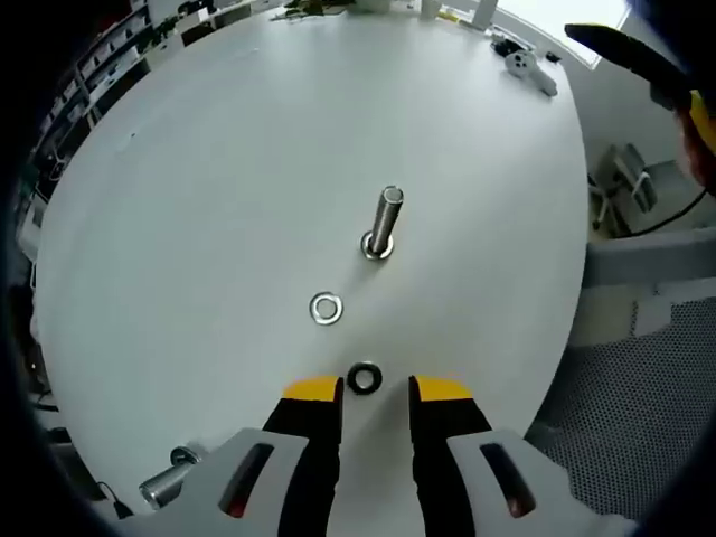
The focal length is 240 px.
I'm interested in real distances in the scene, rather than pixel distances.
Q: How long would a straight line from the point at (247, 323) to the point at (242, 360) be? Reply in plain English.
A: As the crow flies, the point at (247, 323) to the point at (242, 360) is 0.9 inches.
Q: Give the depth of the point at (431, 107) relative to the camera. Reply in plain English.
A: The image puts the point at (431, 107) at a depth of 7.9 inches.
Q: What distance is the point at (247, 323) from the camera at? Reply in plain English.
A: The distance from the camera to the point at (247, 323) is 5.1 inches.
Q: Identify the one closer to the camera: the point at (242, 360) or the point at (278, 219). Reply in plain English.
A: The nearer to the camera, of the point at (242, 360) and the point at (278, 219), is the point at (242, 360).
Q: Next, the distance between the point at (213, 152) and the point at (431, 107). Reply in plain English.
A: A straight line from the point at (213, 152) to the point at (431, 107) would be 8.8 inches long.
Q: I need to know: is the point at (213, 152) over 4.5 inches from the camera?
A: yes
